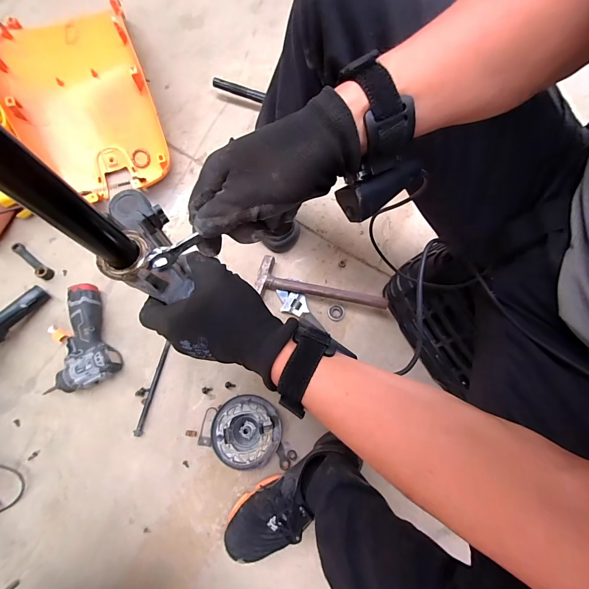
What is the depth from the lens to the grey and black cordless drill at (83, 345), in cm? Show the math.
Edge pixels: (83, 283), (83, 389)
Real size parallel to the image plane ≈ 21.1 cm
Apparent size = 389 − 283 = 106 px
Focal length ≈ 310 px
Distance = focal length × real size ÷ apparent size = 310 × 21.1 ÷ 106 = 61.7 cm
